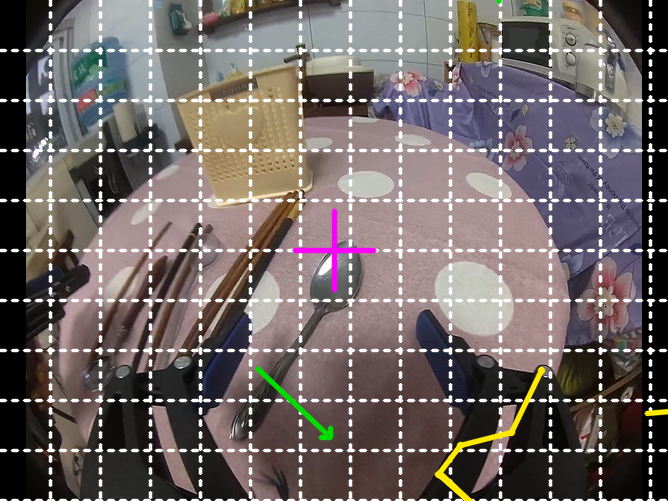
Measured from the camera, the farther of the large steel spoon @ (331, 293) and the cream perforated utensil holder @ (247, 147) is the cream perforated utensil holder.
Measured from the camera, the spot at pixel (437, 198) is 0.25 meters away.
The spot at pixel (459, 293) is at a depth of 0.16 meters.
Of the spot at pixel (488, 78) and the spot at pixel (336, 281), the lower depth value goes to the spot at pixel (336, 281).
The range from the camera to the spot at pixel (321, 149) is 0.39 meters.
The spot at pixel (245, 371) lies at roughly 0.13 meters from the camera.
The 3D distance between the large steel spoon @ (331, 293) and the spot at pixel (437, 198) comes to 0.18 meters.
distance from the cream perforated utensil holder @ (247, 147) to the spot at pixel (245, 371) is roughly 0.22 meters
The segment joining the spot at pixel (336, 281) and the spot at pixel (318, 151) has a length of 0.29 meters.
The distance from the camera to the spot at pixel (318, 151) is 0.38 meters.
